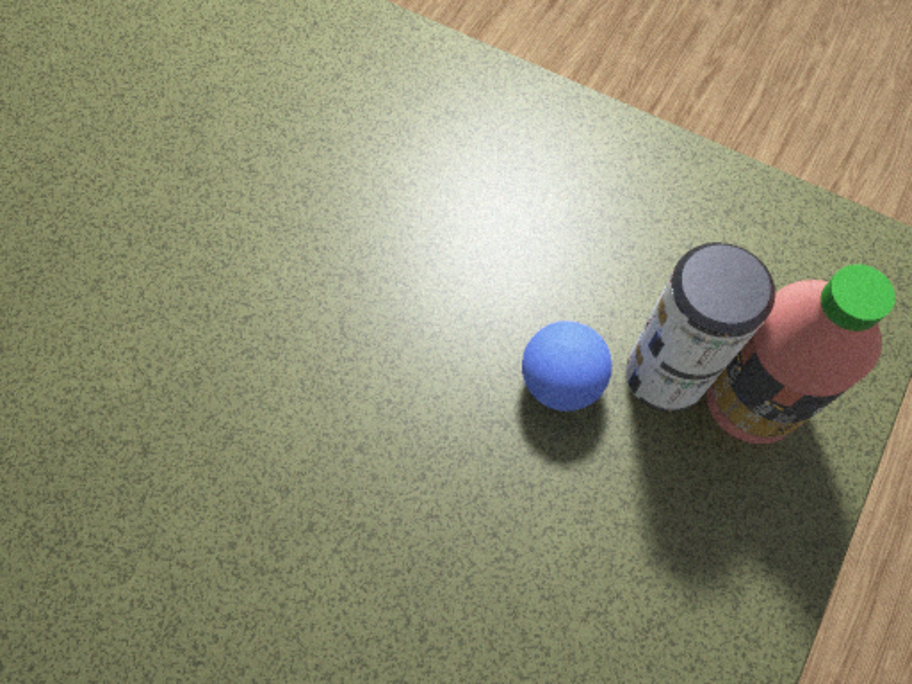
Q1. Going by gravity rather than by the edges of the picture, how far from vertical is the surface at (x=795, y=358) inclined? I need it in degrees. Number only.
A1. 30

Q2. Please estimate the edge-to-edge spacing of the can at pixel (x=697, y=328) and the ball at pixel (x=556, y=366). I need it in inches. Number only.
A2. 0.6

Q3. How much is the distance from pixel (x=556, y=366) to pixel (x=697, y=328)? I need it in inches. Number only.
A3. 3.8

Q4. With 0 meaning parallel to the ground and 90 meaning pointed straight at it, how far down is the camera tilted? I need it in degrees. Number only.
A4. 67

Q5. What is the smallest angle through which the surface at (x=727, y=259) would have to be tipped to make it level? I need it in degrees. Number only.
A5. 0

